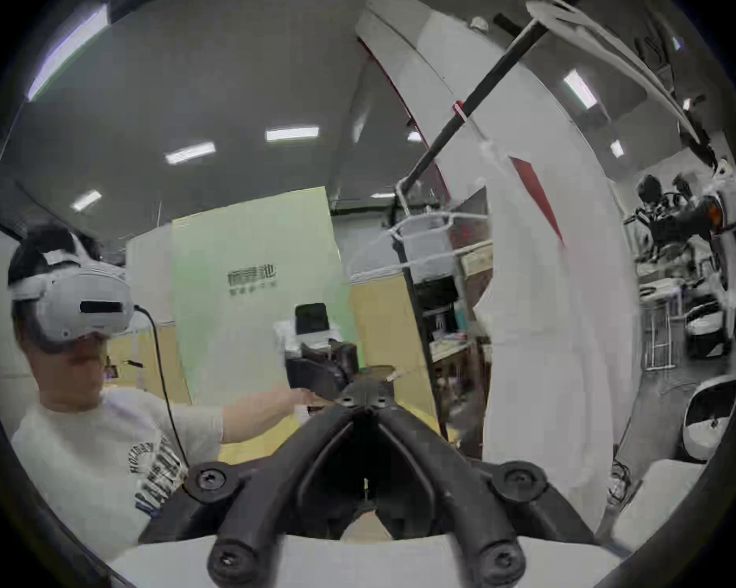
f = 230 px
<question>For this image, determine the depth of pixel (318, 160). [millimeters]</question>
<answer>5011 millimeters</answer>
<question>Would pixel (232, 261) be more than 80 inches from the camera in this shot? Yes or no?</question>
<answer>no</answer>
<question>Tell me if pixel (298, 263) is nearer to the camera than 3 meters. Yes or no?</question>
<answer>yes</answer>
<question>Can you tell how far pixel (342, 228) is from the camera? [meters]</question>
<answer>5.658 meters</answer>
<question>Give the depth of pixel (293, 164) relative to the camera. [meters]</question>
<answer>4.950 meters</answer>
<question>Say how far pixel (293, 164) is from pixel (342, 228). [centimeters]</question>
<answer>215.7 centimeters</answer>
